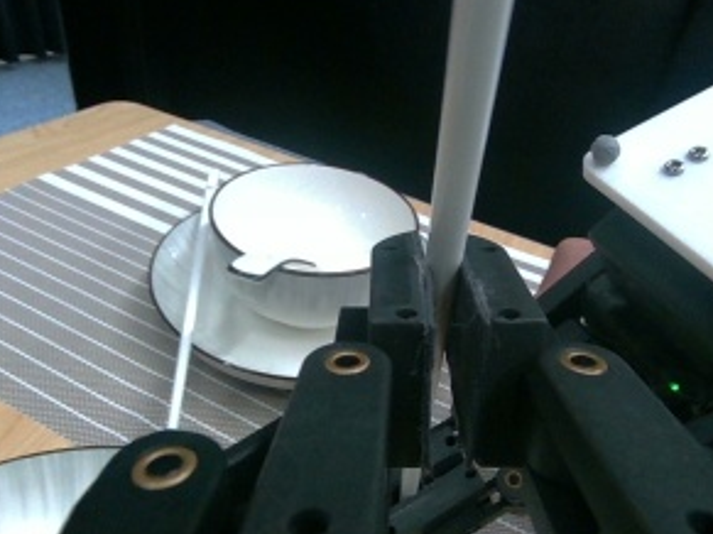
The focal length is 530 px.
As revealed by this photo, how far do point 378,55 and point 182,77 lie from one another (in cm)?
55.9

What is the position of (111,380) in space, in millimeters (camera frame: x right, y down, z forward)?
(-125, 58, 279)

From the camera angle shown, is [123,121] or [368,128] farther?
[368,128]

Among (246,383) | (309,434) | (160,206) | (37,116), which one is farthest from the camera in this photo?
(37,116)

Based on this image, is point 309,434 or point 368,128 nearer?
point 309,434

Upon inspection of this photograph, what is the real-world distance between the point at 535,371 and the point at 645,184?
63mm

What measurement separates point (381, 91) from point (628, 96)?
0.570 m

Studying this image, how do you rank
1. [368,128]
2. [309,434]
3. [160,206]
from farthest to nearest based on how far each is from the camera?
[368,128] > [160,206] > [309,434]

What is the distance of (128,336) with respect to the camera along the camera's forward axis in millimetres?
305

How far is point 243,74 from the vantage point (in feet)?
4.844

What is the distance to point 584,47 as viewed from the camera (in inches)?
41.89

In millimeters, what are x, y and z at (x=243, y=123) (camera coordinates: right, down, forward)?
(-327, -419, 1572)

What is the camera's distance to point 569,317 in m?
0.166

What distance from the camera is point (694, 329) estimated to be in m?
0.134

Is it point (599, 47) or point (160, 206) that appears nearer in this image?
point (160, 206)

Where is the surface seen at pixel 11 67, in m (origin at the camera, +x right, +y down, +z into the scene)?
(-1.347, -0.781, 2.134)

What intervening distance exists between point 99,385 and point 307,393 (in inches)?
9.64

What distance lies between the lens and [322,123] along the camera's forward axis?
1.453m

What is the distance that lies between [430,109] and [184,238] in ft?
3.460

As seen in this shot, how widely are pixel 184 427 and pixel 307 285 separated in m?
0.092

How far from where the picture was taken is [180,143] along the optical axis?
0.503 meters

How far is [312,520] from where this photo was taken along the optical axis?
2.05 inches

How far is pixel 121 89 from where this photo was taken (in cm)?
138.0
